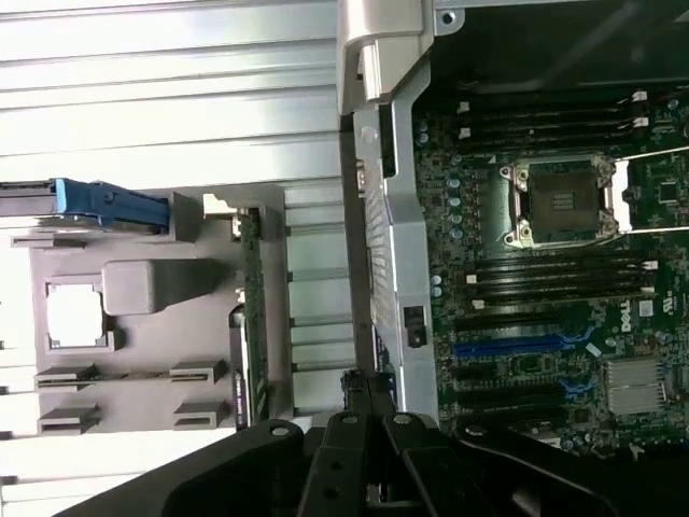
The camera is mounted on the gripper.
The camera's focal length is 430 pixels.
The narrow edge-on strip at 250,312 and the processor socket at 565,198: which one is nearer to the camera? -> The narrow edge-on strip.
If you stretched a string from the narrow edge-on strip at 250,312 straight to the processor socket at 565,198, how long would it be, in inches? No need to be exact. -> 11 inches.
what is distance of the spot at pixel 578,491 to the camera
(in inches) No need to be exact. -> 3 inches.
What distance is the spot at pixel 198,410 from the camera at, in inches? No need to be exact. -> 14 inches.
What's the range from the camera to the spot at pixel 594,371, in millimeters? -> 354 millimeters.
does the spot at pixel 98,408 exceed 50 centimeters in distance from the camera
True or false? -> False.
